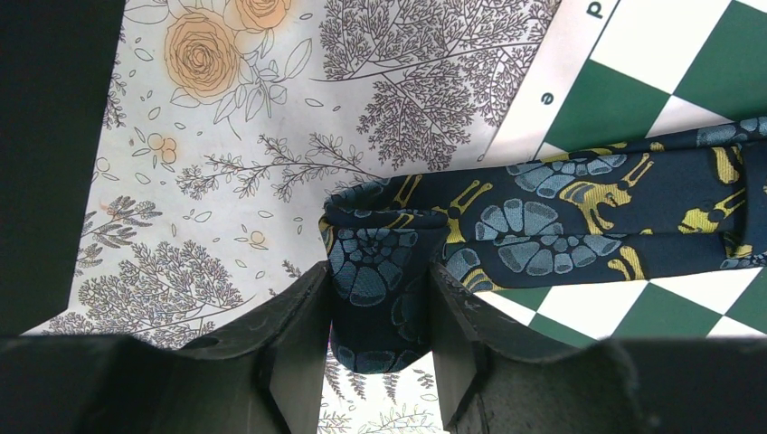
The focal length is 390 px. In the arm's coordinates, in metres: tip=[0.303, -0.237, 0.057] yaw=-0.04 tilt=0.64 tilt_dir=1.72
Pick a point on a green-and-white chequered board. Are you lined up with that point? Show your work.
Green-and-white chequered board: pixel (648, 68)
Going straight down, the gripper lands at: (379, 270)
Offset right in the image ≈ 0.104 m
Offset up in the image ≈ 0.077 m
Image right, in the arm's axes = (cos(yaw), sin(yaw)) = (cos(-0.04), sin(-0.04)) = (0.999, -0.040)
Image up, in the arm's axes = (-sin(yaw), cos(yaw)) = (0.040, 0.999)
Move = offset right · image right + offset up · image up = 0.104 · (0.999, -0.040) + 0.077 · (0.040, 0.999) = (0.107, 0.073) m
Target = tip + move = (0.303, -0.237) + (0.107, 0.073) = (0.410, -0.164) m
Length of the move = √(0.107² + 0.073²) = 0.130 m
Lined up (within 0.02 m)? 0.130 ≥ 0.02, so no
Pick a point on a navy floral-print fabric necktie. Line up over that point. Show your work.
Navy floral-print fabric necktie: pixel (643, 208)
Going straight down, the gripper lands at: (379, 270)
Offset right in the image ≈ 0.105 m
Offset up in the image ≈ 0.021 m
Image right, in the arm's axes = (cos(yaw), sin(yaw)) = (cos(-0.04), sin(-0.04)) = (0.999, -0.040)
Image up, in the arm's axes = (-sin(yaw), cos(yaw)) = (0.040, 0.999)
Move = offset right · image right + offset up · image up = 0.105 · (0.999, -0.040) + 0.021 · (0.040, 0.999) = (0.106, 0.017) m
Target = tip + move = (0.303, -0.237) + (0.106, 0.017) = (0.409, -0.220) m
Length of the move = √(0.106² + 0.017²) = 0.107 m
Lined up already (within 0.02 m)? 0.107 ≥ 0.02, so no
